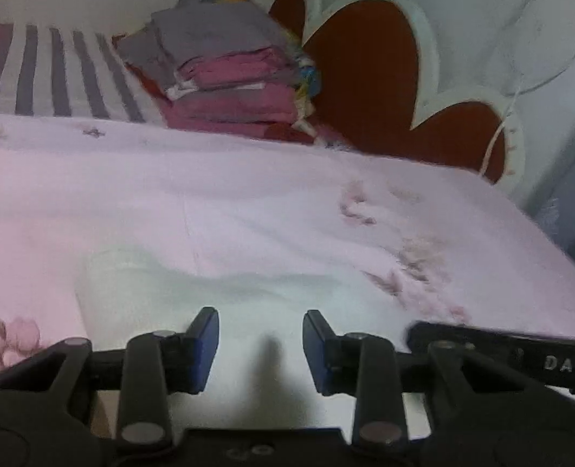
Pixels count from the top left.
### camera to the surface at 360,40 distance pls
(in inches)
52.7 in or so.

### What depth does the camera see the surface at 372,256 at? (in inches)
It's roughly 16.1 in from the lens.

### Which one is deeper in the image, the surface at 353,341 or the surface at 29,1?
The farther one is the surface at 29,1.

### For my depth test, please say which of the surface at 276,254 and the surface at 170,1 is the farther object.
My answer is the surface at 170,1.

